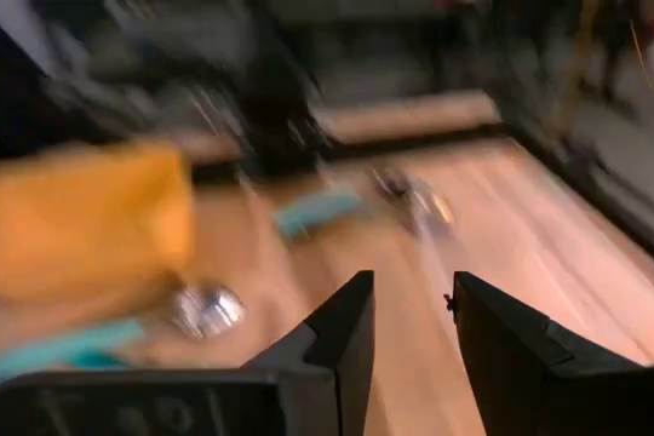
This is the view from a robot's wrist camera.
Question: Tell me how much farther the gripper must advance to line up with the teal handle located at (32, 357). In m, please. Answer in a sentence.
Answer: The teal handle located at (32, 357) lies ahead of the gripper tips, along the gripper axis, by 0.156 m.

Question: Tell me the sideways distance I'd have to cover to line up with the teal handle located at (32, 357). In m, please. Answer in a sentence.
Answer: The left/right displacement of the teal handle located at (32, 357) relative to the tool tip is 0.292 m to the left.

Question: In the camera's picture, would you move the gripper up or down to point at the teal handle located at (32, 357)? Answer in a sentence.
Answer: For the fingers to point right at the teal handle located at (32, 357), the wrist-cam view says move down.

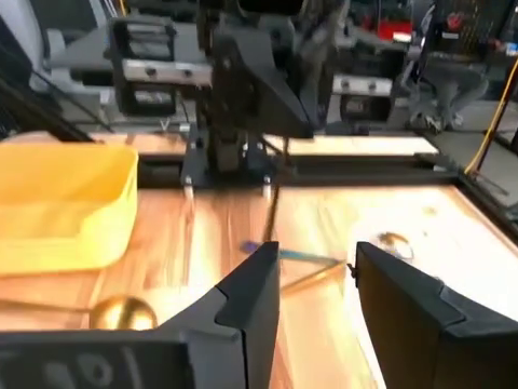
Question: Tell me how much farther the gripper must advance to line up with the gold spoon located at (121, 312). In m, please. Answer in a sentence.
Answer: The gold spoon located at (121, 312) lies ahead of the gripper tips, along the gripper axis, by 0.148 m.

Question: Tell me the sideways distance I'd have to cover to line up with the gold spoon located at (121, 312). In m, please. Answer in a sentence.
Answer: The left/right displacement of the gold spoon located at (121, 312) relative to the tool tip is 0.155 m to the left.

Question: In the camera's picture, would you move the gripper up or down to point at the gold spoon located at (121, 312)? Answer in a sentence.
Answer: For the fingers to point right at the gold spoon located at (121, 312), the wrist-cam view says move down.

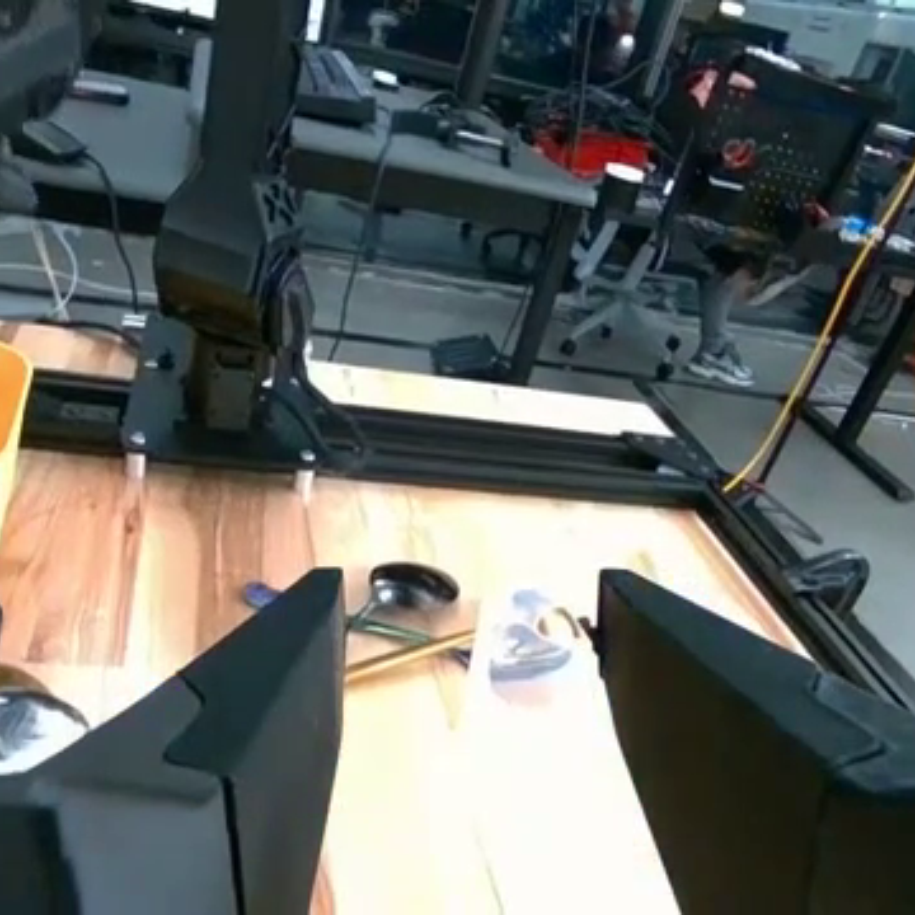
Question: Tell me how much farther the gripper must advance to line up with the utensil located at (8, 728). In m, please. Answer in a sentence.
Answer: The utensil located at (8, 728) lies ahead of the gripper tips, along the gripper axis, by 0.179 m.

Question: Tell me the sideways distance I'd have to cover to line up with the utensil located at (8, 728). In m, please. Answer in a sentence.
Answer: The left/right displacement of the utensil located at (8, 728) relative to the tool tip is 0.173 m to the left.

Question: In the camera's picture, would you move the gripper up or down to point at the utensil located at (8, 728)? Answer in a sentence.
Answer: For the fingers to point right at the utensil located at (8, 728), the wrist-cam view says move down.

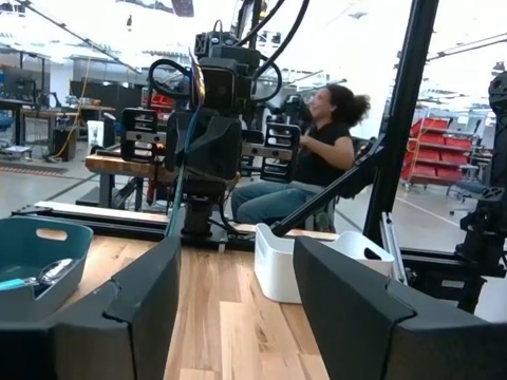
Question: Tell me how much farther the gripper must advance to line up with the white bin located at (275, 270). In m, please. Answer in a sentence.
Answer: The white bin located at (275, 270) lies ahead of the gripper tips, along the gripper axis, by 0.332 m.

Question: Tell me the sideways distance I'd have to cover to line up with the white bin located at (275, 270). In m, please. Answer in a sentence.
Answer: The left/right displacement of the white bin located at (275, 270) relative to the tool tip is 0.083 m to the right.

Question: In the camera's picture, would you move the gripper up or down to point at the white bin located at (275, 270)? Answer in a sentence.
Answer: For the fingers to point right at the white bin located at (275, 270), the wrist-cam view says move down.

